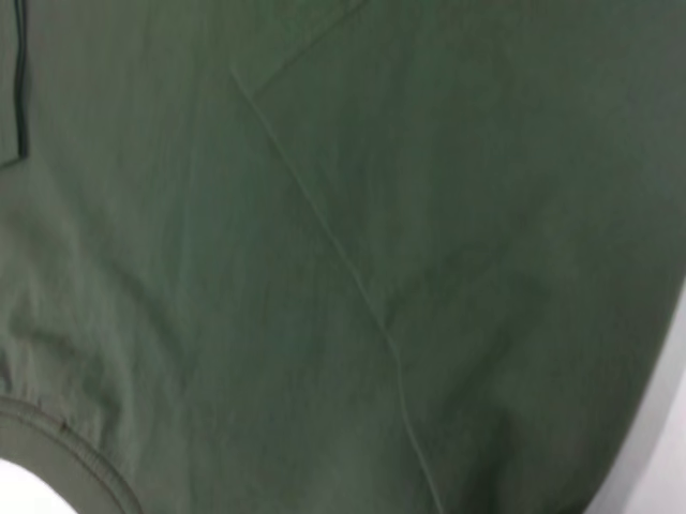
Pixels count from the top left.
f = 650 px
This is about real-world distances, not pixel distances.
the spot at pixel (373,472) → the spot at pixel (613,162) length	130 mm
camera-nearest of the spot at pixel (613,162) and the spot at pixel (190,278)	the spot at pixel (613,162)
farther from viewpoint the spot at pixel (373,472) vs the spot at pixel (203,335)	the spot at pixel (203,335)
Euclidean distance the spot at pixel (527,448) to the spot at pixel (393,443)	45 mm
